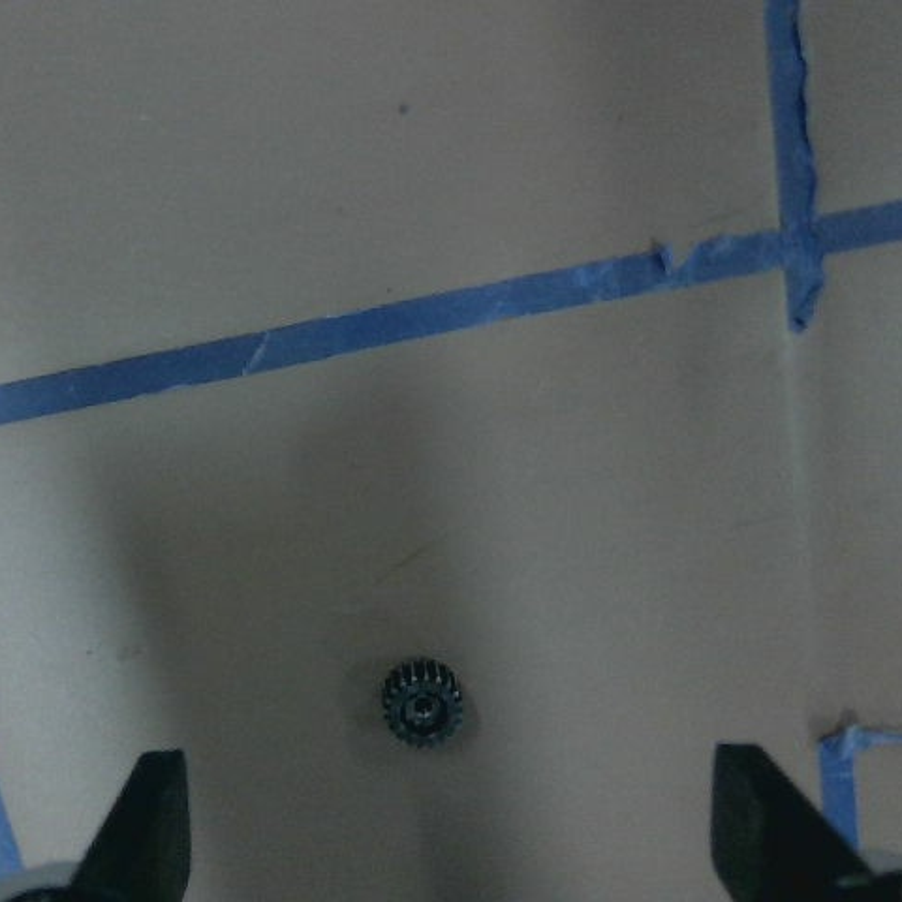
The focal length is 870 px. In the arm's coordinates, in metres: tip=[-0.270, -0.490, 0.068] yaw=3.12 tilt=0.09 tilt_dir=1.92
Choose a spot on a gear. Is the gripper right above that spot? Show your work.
Gear: at (423, 701)
Spot straight below the gripper: (414, 608)
Gap right in the picture ≈ 0.003 m
Gap up in the picture ≈ -0.026 m
Picture right, in the arm's axes = (cos(yaw), sin(yaw)) = (cos(3.12), sin(3.12)) = (-1.000, 0.022)
Picture up, in the arm's axes = (-sin(yaw), cos(yaw)) = (-0.022, -1.000)
Move = gap right × picture right + gap up × picture up = 0.003 × (-1.000, 0.022) + (-0.026) × (-0.022, -1.000) = (-0.002, 0.026) m
Goal = tip + move = (-0.270, -0.490) + (-0.002, 0.026) = (-0.272, -0.464) m
Length of the move = √((-0.002)² + 0.026²) = 0.026 m
Lined up (within 0.02 m)? 0.026 ≥ 0.02, so no
